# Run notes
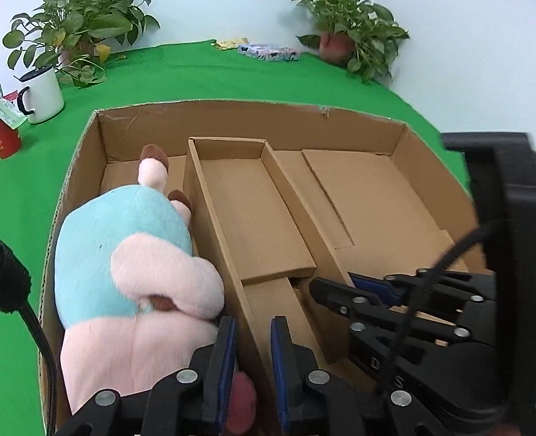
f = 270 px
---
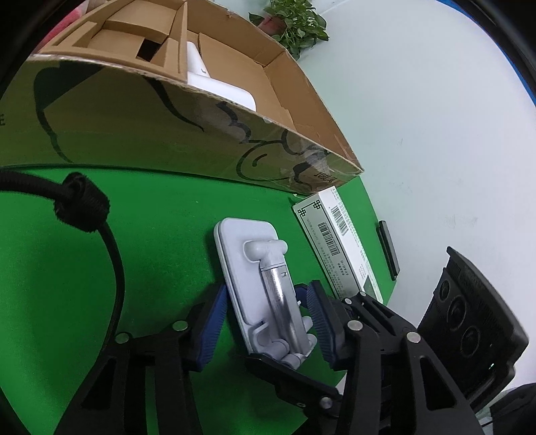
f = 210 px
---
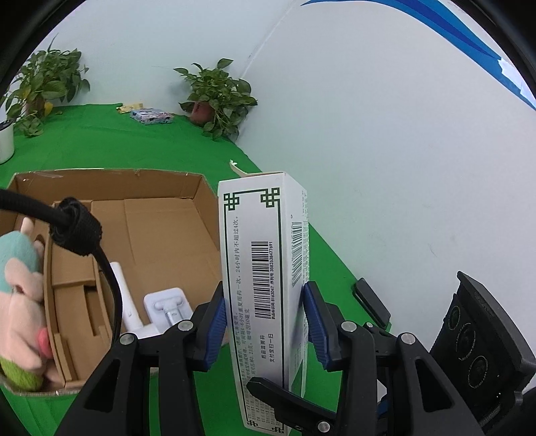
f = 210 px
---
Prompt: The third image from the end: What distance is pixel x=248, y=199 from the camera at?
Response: Measured from the camera, pixel x=248, y=199 is 227 millimeters away.

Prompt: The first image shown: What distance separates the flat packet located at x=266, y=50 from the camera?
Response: From where the picture was taken, the flat packet located at x=266, y=50 is about 765 millimeters away.

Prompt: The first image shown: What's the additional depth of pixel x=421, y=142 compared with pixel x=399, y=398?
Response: The depth offset of pixel x=421, y=142 relative to pixel x=399, y=398 is 304 millimeters.

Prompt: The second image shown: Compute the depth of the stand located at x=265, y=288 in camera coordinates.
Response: The stand located at x=265, y=288 lies at roughly 133 millimeters from the camera.

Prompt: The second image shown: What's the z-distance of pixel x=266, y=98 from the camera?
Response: Pixel x=266, y=98 has a depth from the camera of 290 millimeters.

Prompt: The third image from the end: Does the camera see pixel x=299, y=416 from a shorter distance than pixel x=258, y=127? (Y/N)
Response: Y.

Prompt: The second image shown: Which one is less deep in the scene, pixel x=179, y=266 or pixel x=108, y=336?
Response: Measured from the camera, the closer of pixel x=179, y=266 and pixel x=108, y=336 is pixel x=108, y=336.

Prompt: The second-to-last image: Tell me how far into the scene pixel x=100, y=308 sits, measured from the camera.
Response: The depth of pixel x=100, y=308 is 71 millimeters.

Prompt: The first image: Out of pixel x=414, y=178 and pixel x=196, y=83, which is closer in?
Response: When pixel x=414, y=178 and pixel x=196, y=83 are compared by distance to the camera, the closer is pixel x=414, y=178.

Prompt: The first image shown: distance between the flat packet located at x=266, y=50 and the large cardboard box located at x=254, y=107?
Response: The actual distance between the flat packet located at x=266, y=50 and the large cardboard box located at x=254, y=107 is close to 619 millimeters.

